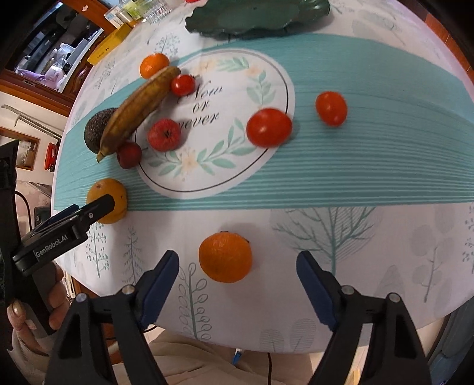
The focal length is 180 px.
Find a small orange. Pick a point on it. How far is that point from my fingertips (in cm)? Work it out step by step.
Where the fingertips would meet: at (239, 253), depth ≈ 12.9 cm
Small orange: at (224, 253), depth ≈ 12.1 cm
Forward = object depth - fingertip depth = 12.1 - 12.9 = -0.8 cm
Right of the fingertips ≈ -1.0 cm
Down from the fingertips ≈ -0.2 cm
Distance = √(forward² + right² + down²) = √((-0.8)² + (-1.0)² + (-0.2)²) = 1.3 cm
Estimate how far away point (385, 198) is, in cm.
11.5
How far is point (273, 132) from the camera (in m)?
0.126
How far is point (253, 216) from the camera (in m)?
0.148
